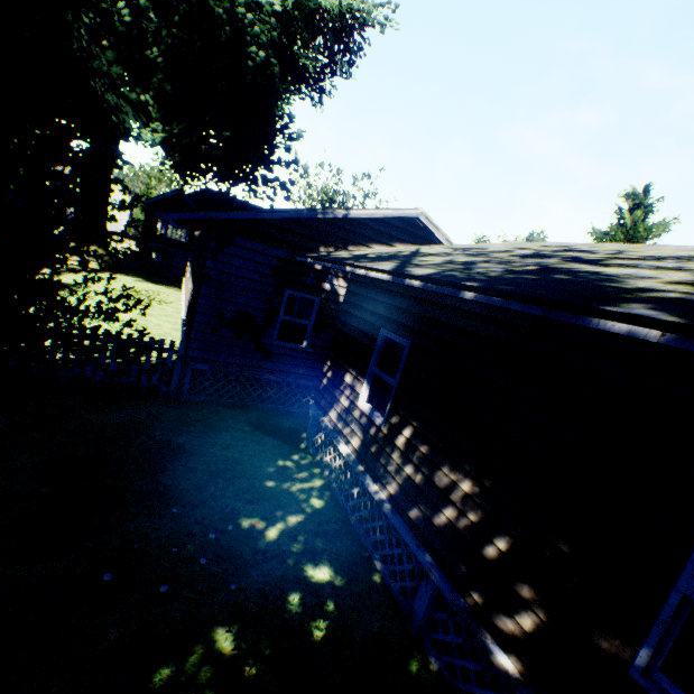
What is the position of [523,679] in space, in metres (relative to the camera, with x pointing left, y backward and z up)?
(-1.69, -3.39, -3.19)

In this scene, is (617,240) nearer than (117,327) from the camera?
No

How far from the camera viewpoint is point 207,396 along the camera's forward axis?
10291mm

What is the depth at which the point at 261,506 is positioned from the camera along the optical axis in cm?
639

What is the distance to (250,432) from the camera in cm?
894

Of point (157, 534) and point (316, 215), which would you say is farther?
point (316, 215)

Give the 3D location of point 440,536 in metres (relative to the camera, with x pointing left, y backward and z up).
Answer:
(-1.21, -4.63, -2.47)

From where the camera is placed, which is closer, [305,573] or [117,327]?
[305,573]

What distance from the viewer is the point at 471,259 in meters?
5.52

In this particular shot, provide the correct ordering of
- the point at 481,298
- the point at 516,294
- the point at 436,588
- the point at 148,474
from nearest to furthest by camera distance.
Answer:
the point at 516,294, the point at 481,298, the point at 436,588, the point at 148,474

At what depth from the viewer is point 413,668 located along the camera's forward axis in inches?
170

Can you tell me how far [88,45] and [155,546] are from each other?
5689 millimetres

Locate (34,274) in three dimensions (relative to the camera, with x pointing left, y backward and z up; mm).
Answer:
(3679, -4264, 855)

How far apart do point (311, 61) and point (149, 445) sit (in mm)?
25080

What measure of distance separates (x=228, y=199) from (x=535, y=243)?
4371 cm

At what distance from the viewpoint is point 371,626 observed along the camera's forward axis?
4.71 meters

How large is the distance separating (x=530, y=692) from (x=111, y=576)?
184 inches

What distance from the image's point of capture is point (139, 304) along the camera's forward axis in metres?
4.04

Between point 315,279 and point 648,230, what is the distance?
1931cm

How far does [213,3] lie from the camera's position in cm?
1465

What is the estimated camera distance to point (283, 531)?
5.92m

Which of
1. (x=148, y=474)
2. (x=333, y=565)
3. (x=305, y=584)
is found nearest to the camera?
(x=305, y=584)

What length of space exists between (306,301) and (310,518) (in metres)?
15.4
